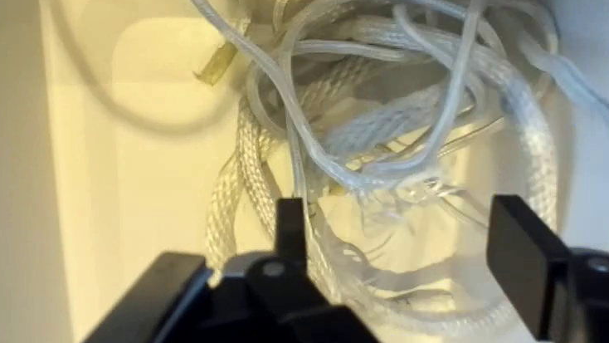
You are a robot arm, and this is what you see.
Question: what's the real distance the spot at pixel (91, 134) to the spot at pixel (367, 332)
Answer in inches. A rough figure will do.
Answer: 12 in

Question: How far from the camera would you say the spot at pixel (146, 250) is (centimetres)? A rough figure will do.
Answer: 40 cm

